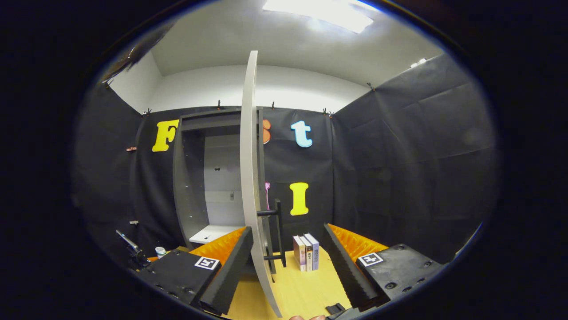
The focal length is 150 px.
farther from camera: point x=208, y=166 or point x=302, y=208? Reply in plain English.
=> Probably point x=302, y=208.
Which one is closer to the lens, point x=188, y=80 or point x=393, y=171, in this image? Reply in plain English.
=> Point x=393, y=171, by the look of it.
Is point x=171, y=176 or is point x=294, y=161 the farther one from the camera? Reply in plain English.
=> It would be point x=294, y=161.
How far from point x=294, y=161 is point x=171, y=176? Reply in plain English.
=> Straight line: 903mm.
